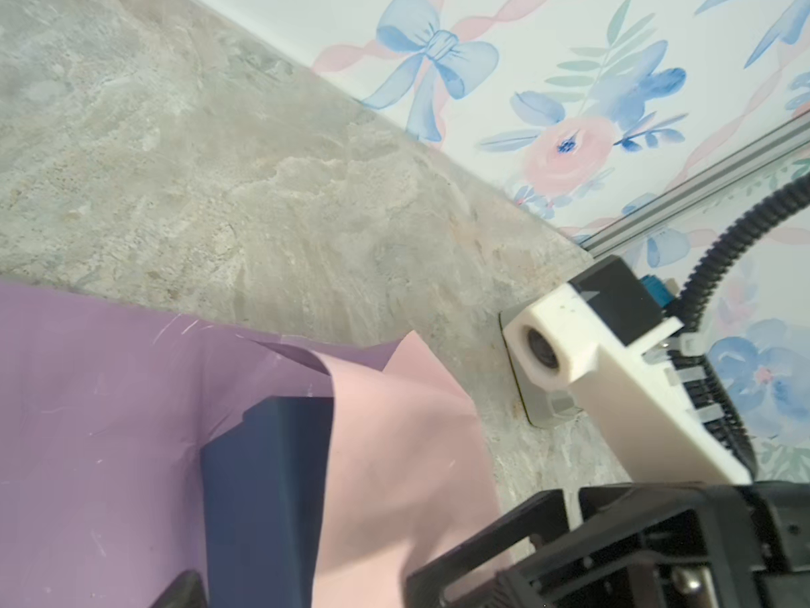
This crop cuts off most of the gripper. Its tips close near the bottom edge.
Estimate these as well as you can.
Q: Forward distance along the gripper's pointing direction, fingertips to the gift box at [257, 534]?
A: Around 0.066 m to go.
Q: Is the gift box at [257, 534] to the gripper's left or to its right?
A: Should be left.
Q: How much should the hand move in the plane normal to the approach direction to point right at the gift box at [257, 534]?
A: You'd move 0.037 m to the left and 0.059 m down.
